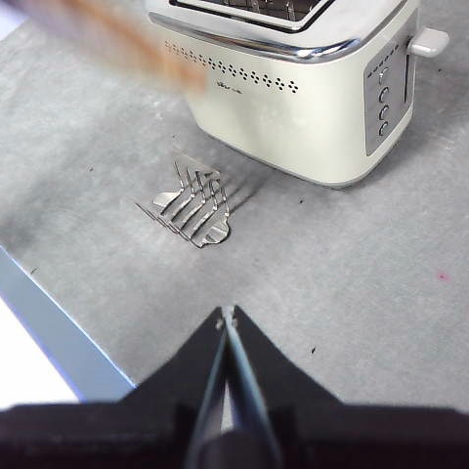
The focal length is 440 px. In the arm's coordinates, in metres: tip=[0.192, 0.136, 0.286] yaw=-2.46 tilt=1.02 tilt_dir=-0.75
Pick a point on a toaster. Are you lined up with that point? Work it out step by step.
Toaster: at (298, 68)
Spot straight below the gripper: below the image
Error right in the image ≈ 0.033 m
Error up in the image ≈ 0.259 m
Image right, in the arm's axes = (cos(yaw), sin(yaw)) = (cos(-2.46), sin(-2.46)) = (-0.777, -0.630)
Image up, in the arm's axes = (-sin(yaw), cos(yaw)) = (0.630, -0.777)
Move = error right * image right + error up * image up = 0.033 * (-0.777, -0.630) + 0.259 * (0.630, -0.777) = (0.138, -0.222) m
New position = tip + move = (0.192, 0.136) + (0.138, -0.222) = (0.330, -0.086) m
Length of the move = sqrt(0.138^2 + (-0.222)^2) = 0.261 m
Lined up (within 0.02 m)? 0.261 >= 0.02, so no
